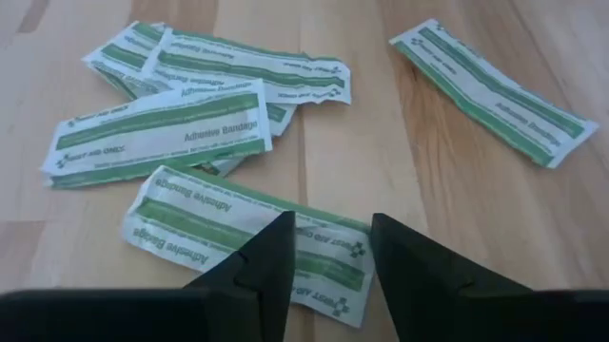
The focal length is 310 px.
### Along the gripper's pointing direction, how far is the fingertip plane from the pale-green striped packet near x=544, y=131? Answer in metres. Roughly is fine. Digits only.
0.03

### Before approaching the pale-green striped packet near x=544, y=131, how far must I move horizontally and vertically to be lined up? Answer in metres. Roughly is fine.
right: 0.09, up: 0.03

